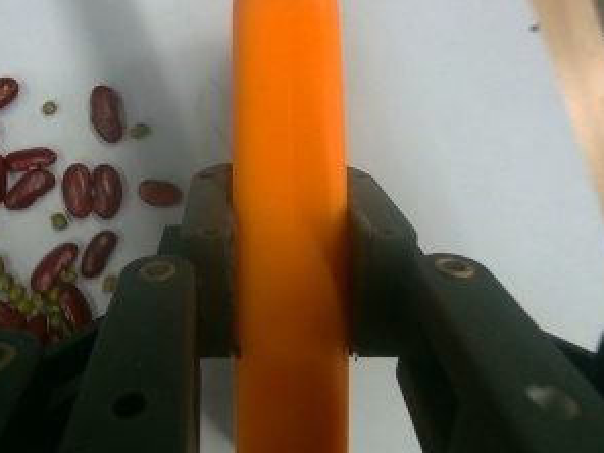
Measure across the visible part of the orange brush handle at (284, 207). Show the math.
Physical size ≈ 1.8 cm
Edges: (235, 208), (345, 207)
Apparent size = √((345 - 235)² + (208 - 207)²) = 110 px
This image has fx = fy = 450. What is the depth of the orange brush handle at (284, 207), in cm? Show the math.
Depth = focal length · physical size / apparent size = 450 · 1.8 / 110 = 7.4 cm
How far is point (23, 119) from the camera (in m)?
0.13
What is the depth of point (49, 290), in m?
0.13
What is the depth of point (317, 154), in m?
0.07
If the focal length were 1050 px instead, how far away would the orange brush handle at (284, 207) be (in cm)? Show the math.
Depth = focal length · physical size / apparent size = 1050 · 1.8 / 110 = 17.2 cm
